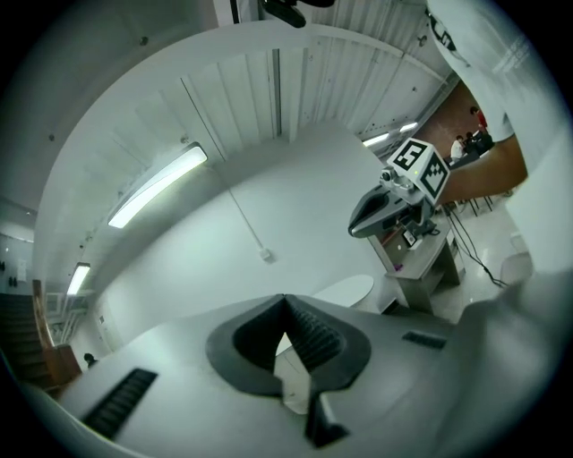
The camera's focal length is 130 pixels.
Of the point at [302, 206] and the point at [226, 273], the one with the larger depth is the point at [302, 206].
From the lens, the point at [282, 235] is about 4.4 feet away.
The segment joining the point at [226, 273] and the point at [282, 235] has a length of 2.2 feet.
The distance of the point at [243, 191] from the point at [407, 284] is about 6.6 feet.
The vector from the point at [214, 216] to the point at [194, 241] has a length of 1.2 feet.
